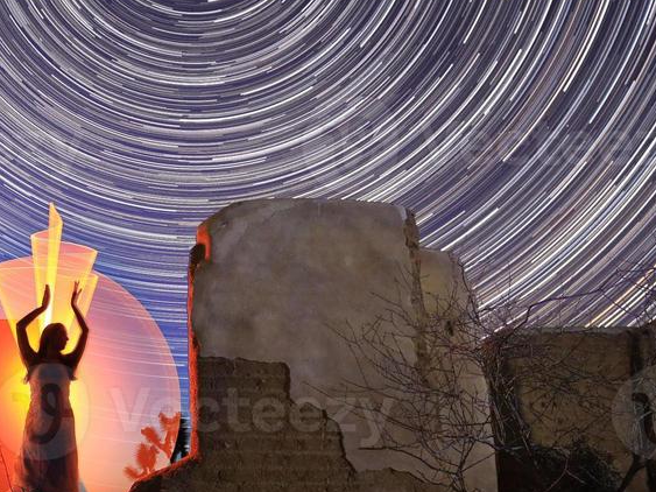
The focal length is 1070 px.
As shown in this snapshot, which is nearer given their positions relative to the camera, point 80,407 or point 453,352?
point 453,352

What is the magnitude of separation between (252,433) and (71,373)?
4240 mm

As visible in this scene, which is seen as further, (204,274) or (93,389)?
(93,389)

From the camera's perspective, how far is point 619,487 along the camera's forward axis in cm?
737

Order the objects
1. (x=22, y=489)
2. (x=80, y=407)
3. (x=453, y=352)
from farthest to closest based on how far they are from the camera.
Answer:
(x=80, y=407)
(x=22, y=489)
(x=453, y=352)

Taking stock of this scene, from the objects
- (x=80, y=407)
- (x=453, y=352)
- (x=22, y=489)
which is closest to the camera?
(x=453, y=352)

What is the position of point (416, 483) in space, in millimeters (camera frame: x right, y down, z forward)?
(911, 2589, 12241)

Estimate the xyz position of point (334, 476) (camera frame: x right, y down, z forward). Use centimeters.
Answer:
(3, 248, 1186)

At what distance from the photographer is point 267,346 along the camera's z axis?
39.5ft

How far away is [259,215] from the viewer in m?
12.5

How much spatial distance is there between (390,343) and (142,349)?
269 inches

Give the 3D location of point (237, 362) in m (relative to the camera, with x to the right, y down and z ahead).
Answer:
(-1.02, 1.29, 11.95)

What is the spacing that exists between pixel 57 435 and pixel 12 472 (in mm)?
1657

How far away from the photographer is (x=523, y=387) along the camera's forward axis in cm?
1589

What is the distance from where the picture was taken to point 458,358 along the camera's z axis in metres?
11.9

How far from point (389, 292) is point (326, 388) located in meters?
1.34

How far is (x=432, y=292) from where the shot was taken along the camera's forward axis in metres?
13.0

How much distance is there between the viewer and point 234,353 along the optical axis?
1199cm

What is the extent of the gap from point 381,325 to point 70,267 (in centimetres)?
608

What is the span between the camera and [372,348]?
12117 mm

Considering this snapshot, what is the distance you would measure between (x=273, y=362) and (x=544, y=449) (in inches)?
184

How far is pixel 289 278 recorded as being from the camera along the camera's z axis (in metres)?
12.3
